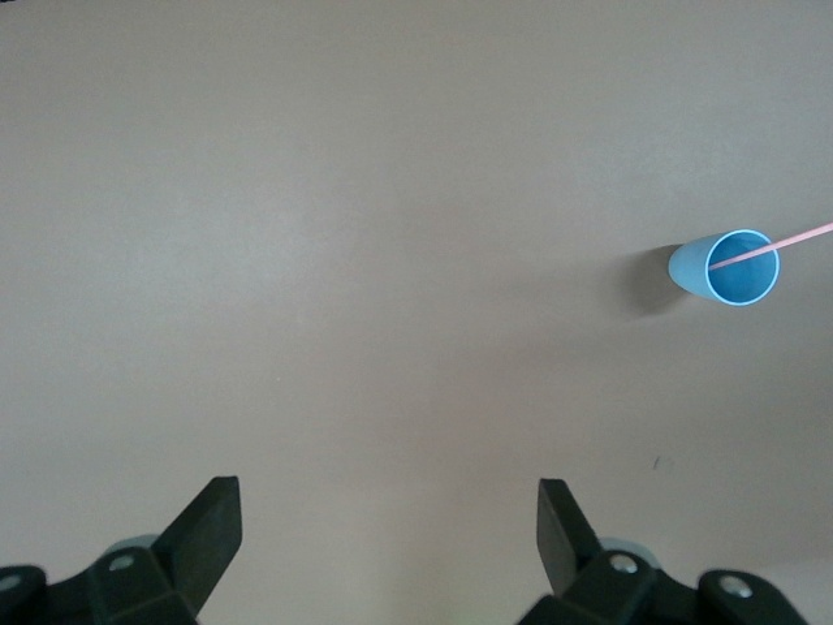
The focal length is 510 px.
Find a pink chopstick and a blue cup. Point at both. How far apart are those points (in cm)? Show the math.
Pink chopstick: pixel (773, 246), depth ≈ 52.5 cm
Blue cup: pixel (742, 283), depth ≈ 56.6 cm
Offset in the image plane ≈ 3.6 cm
Depth offset = 56.6 − 52.5 = 4.1 cm
Distance = √(offset in the image plane² + depth offset²) = √(3.6² + 4.1²) = 5.5 cm
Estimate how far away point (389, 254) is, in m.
0.62
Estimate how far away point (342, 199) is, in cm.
60.8
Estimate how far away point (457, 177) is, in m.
0.61
